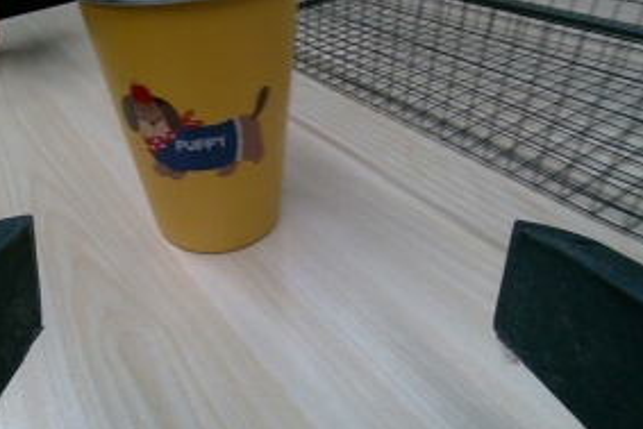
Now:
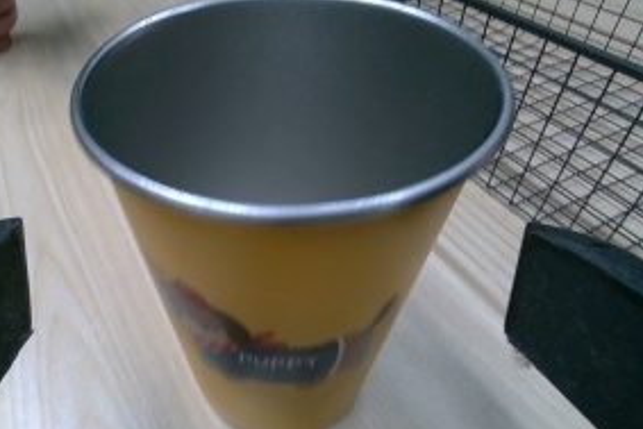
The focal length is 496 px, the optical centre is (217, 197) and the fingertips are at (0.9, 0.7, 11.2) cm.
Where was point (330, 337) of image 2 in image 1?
[229, 117]
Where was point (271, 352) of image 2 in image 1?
[194, 132]
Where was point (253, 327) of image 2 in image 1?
[180, 108]
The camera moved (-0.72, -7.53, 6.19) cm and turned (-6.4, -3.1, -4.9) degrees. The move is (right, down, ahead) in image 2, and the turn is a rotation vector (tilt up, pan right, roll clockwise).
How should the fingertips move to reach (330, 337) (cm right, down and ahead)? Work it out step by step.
Same point in image 1: (229, 117)
Lens distortion: small
With the camera's turn undone = (229, 117) rotated by (6.4, 3.1, 4.9) degrees = (266, 61)
Disparity in y = 61 − 337 = -276 px
Pixels from centre = 61 − 197 = -136 px
Depth = (focal length × move down − pixels from centre × move ahead) ÷ disparity = (496 × (-7.53) − (-136) × 6.19) ÷ (-276) = (-3734.88 − (-841.84)) ÷ (-276) = -2893.04 ÷ (-276) = 10.5 cm
Right of the camera = (x − centre x) × depth ÷ focal length = (330 − 217) × 10.5 ÷ 496 = 2.4 cm
Down from the camera = (y − centre y) × depth ÷ focal length = (337 − 197) × 10.5 ÷ 496 = 3.0 cm
Offset = (right, down, depth) − fingertips = (2.4, 3.0, 10.5) − (0.9, 0.7, 11.2) = (1.5, 2.3, -0.7) cm
Would closing now pinch that exact spot? no
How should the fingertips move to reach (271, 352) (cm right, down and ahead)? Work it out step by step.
Same point in image 1: (194, 132)
Lens distortion: small
With the camera's turn undone = (194, 132) rotated by (6.4, 3.1, 4.9) degrees = (229, 74)
Disparity in y = 74 − 352 = -278 px
Pixels from centre = 74 − 197 = -123 px
Depth = (focal length × move down − pixels from centre × move ahead) ÷ disparity = (496 × (-7.53) − (-123) × 6.19) ÷ (-278) = (-3734.88 − (-761.37)) ÷ (-278) = -2973.51 ÷ (-278) = 10.7 cm
Right of the camera = (x − centre x) × depth ÷ focal length = (271 − 217) × 10.7 ÷ 496 = 1.2 cm
Down from the camera = (y − centre y) × depth ÷ focal length = (352 − 197) × 10.7 ÷ 496 = 3.3 cm
Offset = (right, down, depth) − fingertips = (1.2, 3.3, 10.7) − (0.9, 0.7, 11.2) = (0.3, 2.6, -0.5) cm
Would closing now pinch that exact spot? no
